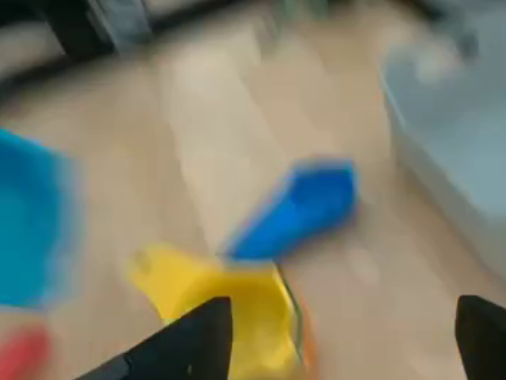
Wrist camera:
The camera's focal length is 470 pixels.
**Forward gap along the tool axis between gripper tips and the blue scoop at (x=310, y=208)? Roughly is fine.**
Around 10 in to go.

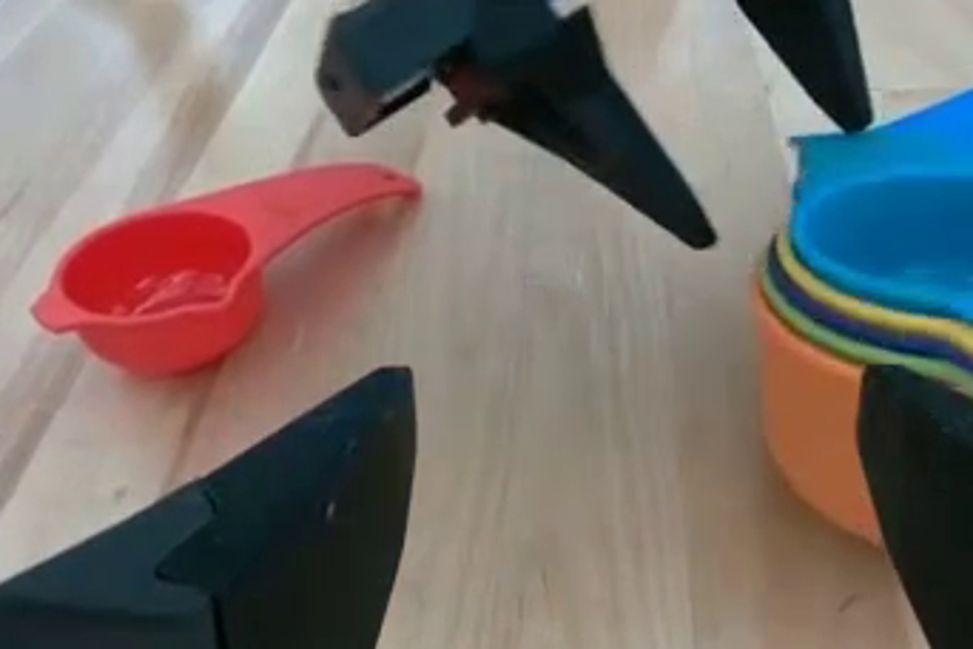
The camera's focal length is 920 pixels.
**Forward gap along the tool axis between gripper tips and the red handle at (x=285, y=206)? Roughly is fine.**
Around 8 in to go.

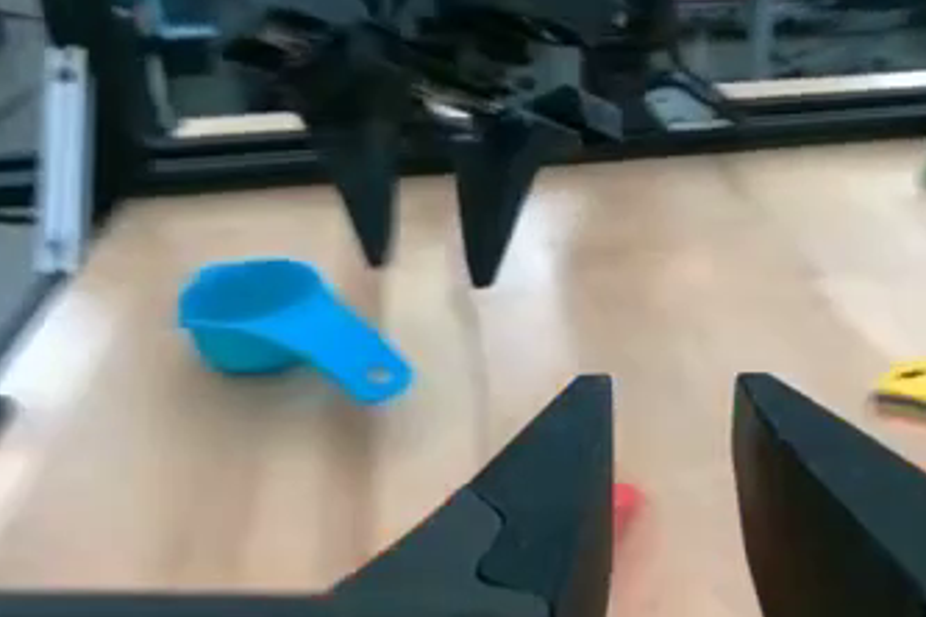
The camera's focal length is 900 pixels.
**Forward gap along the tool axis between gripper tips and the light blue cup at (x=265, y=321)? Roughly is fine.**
Around 11 in to go.

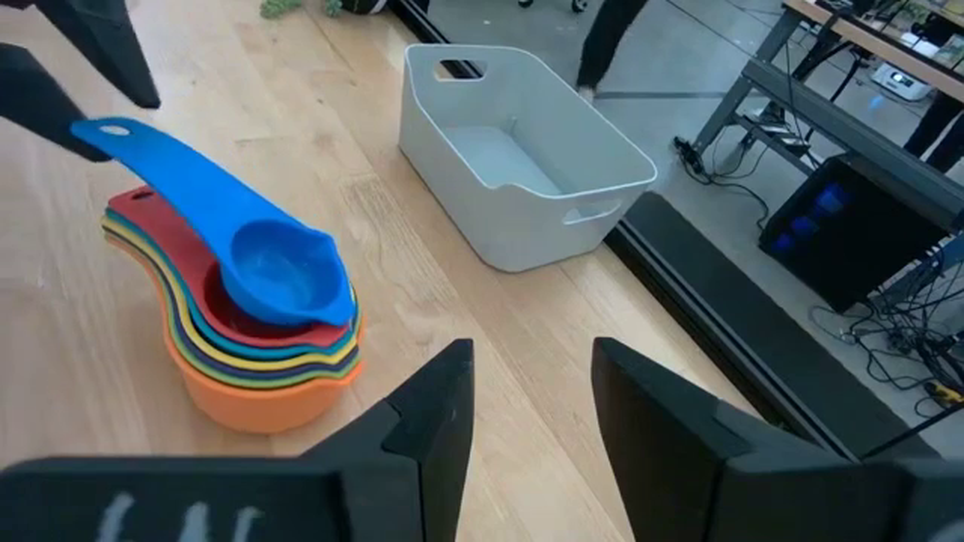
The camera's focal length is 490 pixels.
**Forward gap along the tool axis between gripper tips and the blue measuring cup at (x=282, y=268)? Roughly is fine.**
Around 4 in to go.

